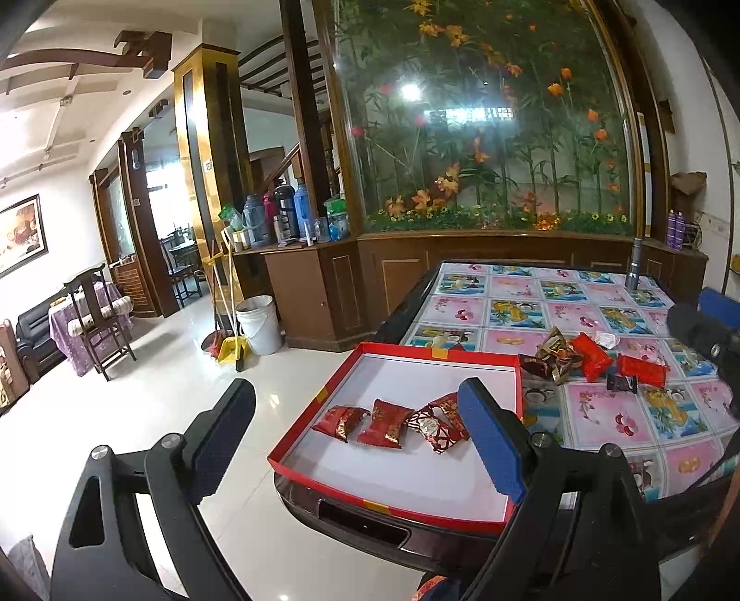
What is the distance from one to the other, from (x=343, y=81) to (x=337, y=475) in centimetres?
189.3

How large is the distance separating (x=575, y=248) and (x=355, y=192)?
52.21 inches

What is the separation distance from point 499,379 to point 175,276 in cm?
401.4

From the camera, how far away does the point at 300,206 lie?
1.762 metres

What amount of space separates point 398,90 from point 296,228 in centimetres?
111.5

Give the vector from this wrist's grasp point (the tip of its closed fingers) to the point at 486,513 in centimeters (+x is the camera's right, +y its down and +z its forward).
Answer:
(12.5, 16.6, 6.5)

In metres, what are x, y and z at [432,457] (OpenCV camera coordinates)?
(0.084, 0.170, 0.274)

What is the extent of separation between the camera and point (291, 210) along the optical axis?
184.9 cm

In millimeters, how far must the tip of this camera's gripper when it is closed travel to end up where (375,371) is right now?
321

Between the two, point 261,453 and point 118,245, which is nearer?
point 261,453

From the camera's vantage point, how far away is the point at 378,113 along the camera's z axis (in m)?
1.395

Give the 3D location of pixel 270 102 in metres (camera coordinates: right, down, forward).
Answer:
(-1.423, -3.354, 3.763)

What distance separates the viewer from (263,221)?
1817 millimetres

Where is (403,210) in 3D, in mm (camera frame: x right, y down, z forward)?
(271, -536, 1568)

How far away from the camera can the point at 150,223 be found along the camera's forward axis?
9.227ft

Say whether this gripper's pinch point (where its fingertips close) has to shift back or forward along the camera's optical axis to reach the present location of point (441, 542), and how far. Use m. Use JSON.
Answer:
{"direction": "forward", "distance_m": 0.060}

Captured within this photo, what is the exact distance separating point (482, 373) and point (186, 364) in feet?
7.492

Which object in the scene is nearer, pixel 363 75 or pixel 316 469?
pixel 316 469

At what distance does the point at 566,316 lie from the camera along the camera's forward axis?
1.630ft

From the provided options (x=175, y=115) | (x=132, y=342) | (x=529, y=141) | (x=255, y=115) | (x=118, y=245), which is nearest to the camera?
(x=529, y=141)

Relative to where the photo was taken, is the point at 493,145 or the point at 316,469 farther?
the point at 493,145

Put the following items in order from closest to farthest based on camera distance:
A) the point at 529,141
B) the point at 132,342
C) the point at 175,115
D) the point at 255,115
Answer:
the point at 529,141 → the point at 175,115 → the point at 132,342 → the point at 255,115

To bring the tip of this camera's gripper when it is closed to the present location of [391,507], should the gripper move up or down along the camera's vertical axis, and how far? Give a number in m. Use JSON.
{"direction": "down", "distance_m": 0.148}

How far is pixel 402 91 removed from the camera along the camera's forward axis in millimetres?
1286

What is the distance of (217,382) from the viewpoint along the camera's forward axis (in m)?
1.736

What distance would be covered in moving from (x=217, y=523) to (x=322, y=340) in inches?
52.35

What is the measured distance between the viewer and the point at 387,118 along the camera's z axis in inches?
54.66
